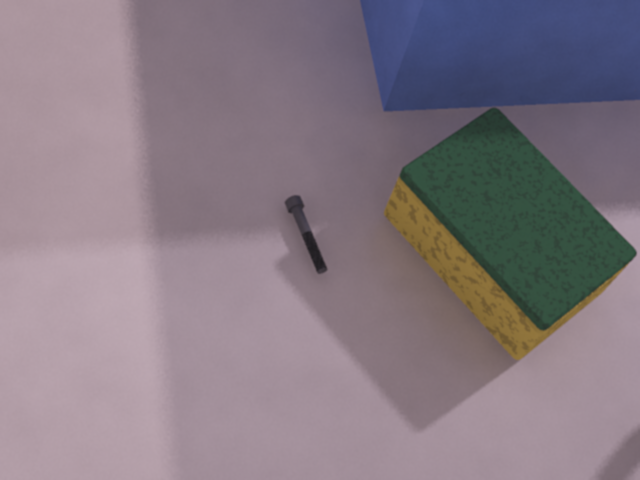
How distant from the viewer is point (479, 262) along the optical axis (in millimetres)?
442

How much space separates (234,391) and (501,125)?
16.0 cm

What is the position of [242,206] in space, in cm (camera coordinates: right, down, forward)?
(-3.4, -1.5, 47.8)

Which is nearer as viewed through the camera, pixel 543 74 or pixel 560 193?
pixel 560 193

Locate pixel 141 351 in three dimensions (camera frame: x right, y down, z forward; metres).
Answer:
(-0.072, 0.045, 0.441)

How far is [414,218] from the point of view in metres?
0.465

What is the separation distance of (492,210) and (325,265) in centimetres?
7.4

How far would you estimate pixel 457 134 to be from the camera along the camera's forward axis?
46.5cm

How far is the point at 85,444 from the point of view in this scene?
1.379ft

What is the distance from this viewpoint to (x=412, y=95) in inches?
19.86

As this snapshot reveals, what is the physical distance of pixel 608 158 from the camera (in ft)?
1.708

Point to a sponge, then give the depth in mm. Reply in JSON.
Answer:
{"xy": [506, 231], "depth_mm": 447}

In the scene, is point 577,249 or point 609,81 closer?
point 577,249

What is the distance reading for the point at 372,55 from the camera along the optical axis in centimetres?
52.5

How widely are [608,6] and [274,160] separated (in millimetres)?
159

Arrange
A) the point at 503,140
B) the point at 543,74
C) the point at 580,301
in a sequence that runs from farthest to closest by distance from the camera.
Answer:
the point at 543,74
the point at 503,140
the point at 580,301

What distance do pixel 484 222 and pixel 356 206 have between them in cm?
6.5

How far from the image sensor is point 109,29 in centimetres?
51.1
